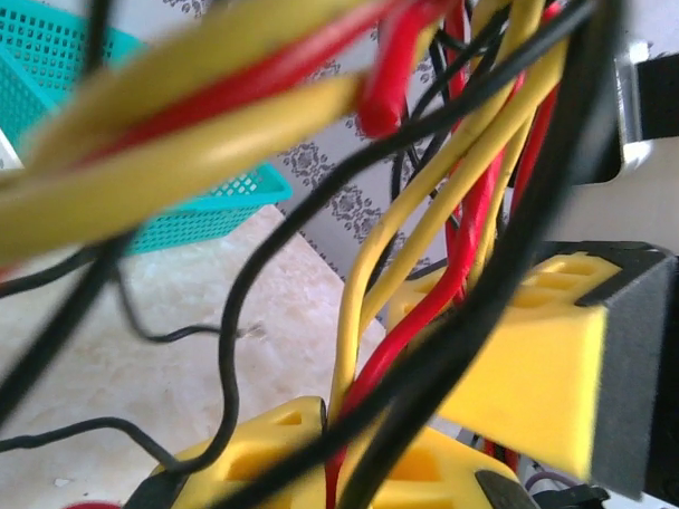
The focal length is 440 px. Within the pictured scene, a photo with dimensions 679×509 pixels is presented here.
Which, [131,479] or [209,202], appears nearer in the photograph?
[131,479]

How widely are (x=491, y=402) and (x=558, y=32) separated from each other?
6.5 cm

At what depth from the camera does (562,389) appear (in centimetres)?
8.4

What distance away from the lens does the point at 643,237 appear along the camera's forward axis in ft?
0.467

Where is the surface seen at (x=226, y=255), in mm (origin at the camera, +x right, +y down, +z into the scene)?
(-145, 1, 559)

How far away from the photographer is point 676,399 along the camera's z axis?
0.119 meters

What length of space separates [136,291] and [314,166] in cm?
46.5

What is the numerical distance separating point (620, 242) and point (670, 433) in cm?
5.3

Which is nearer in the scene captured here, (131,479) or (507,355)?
(507,355)

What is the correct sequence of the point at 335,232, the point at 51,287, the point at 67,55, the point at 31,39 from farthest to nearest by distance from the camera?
1. the point at 335,232
2. the point at 67,55
3. the point at 31,39
4. the point at 51,287

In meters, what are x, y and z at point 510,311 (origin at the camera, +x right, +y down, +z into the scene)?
(0.036, 0.012, 0.093)

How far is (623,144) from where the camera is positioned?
0.128 m

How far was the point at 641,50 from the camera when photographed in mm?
125

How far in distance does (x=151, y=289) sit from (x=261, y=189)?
20.5 centimetres

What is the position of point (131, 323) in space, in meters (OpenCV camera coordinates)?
(-0.187, 0.061, 0.386)

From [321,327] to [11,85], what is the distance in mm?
412

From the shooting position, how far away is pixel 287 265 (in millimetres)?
639

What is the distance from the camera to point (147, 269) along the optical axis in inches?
17.69

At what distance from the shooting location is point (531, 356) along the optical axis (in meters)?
0.085

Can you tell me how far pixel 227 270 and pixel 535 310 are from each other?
479mm

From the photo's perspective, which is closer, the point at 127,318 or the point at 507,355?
the point at 507,355

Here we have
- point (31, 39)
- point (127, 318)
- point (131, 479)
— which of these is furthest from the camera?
point (31, 39)

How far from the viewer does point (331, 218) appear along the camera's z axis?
0.802m
